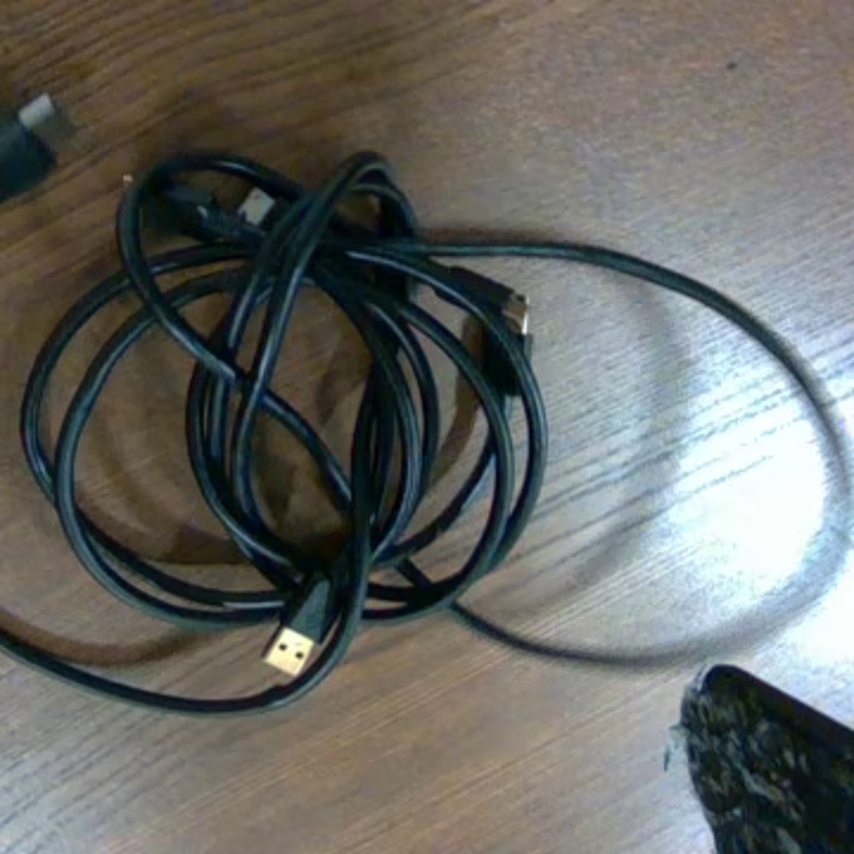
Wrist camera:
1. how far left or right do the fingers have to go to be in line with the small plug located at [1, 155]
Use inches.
Left by 3.6 in
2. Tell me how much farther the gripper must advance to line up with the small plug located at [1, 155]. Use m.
0.150 m
